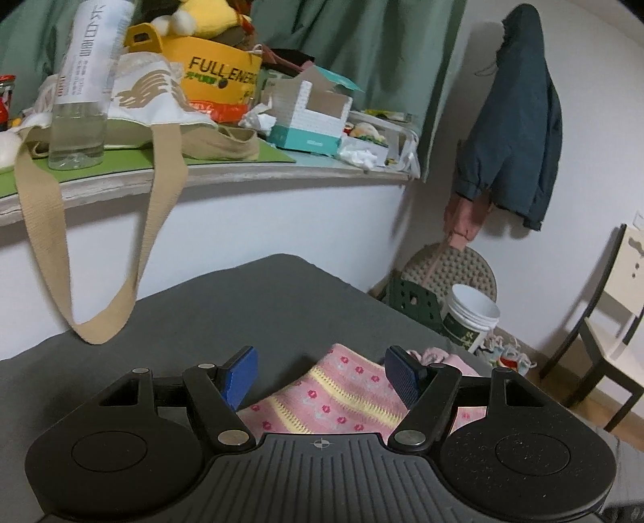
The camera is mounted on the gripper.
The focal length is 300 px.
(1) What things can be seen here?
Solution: Gripper, pink cloth, bottle, bags, boxes, jacket, bucket, shoes, chair, curtain
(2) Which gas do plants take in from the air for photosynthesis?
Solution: Carbon dioxide
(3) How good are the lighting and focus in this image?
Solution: The scene is fairly evenly lit and mostly in focus.
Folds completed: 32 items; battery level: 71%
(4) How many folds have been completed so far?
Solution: 32 items
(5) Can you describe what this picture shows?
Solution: A black two-fingered gripper with blue pads faces a patterned pink cloth on a dark grey surface, with a cluttered ledge, a hanging jacket, a bucket and a chair behind it.
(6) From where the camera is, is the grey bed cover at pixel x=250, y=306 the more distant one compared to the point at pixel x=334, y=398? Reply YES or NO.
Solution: YES
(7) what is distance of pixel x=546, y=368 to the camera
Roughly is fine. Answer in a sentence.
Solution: Seen from the camera, pixel x=546, y=368 lies at a depth of 1242 mm.
